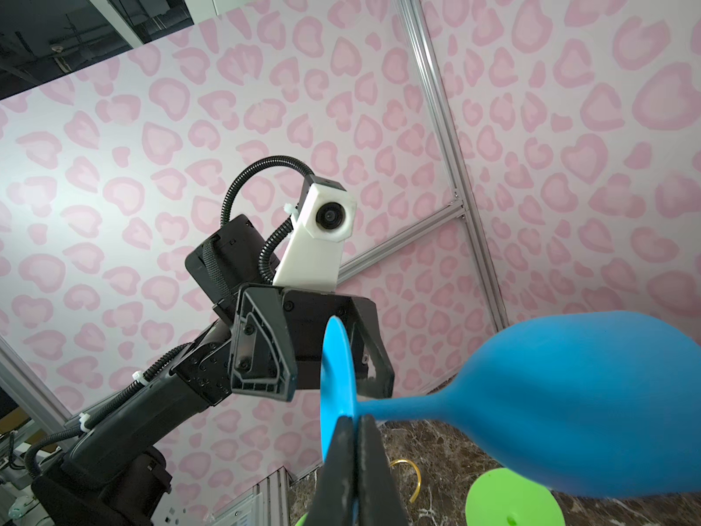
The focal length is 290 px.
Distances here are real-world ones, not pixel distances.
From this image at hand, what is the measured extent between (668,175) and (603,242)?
14.0 centimetres

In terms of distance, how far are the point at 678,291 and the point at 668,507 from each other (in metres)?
0.298

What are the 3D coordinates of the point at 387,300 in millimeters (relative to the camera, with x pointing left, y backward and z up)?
(-101, -795, -96)

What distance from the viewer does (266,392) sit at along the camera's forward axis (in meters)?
0.160

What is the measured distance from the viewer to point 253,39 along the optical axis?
0.606 metres

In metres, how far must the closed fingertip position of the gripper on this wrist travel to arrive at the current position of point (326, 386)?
0.041

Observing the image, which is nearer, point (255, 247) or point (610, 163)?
point (255, 247)

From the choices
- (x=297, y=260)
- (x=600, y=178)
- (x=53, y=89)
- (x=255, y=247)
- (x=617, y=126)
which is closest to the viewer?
(x=297, y=260)

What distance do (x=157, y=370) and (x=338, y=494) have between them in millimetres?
335

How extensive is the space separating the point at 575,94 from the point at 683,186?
0.617ft

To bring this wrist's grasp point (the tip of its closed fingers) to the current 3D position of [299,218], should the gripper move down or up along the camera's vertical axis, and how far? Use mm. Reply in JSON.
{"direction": "up", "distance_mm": 80}

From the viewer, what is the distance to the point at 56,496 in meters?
0.314

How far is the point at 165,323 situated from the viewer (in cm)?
65.6

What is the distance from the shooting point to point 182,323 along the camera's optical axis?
2.186 ft

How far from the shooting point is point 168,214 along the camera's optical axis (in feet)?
2.043

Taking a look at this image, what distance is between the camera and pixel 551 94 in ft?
1.586

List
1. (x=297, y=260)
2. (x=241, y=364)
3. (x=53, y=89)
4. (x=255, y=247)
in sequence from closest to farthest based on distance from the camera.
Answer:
(x=241, y=364) → (x=297, y=260) → (x=255, y=247) → (x=53, y=89)

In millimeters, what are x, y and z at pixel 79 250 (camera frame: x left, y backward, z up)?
(539, -591, 23)

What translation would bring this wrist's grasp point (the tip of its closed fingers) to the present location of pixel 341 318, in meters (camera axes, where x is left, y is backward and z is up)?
(0.006, -0.135, 0.011)

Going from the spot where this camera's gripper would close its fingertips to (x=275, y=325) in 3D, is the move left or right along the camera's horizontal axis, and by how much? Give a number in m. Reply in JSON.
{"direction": "left", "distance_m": 0.042}

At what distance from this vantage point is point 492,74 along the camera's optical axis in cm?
56.3

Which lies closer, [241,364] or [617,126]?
[241,364]

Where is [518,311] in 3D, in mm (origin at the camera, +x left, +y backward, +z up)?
(-460, -801, -125)

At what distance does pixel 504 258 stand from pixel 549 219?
18.8cm

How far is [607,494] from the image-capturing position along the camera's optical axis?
3.94 inches

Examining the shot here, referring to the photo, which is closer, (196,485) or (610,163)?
(610,163)

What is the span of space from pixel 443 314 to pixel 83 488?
2.544 feet
